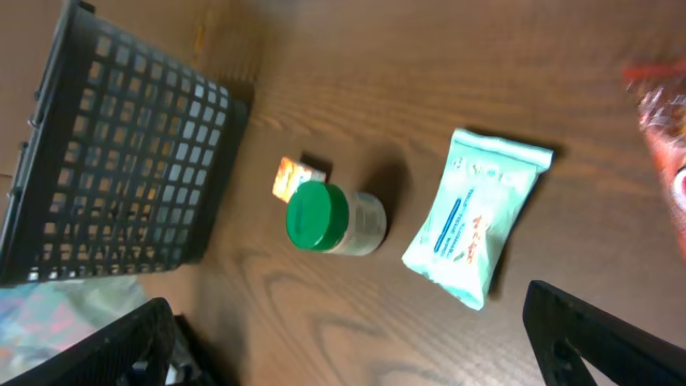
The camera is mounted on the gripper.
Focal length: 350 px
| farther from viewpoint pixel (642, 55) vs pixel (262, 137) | pixel (262, 137) |
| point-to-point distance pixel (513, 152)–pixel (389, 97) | 167mm |
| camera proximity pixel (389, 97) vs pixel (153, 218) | pixel (389, 97) |
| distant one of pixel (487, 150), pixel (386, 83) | pixel (386, 83) |
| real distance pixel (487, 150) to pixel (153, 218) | 515mm |
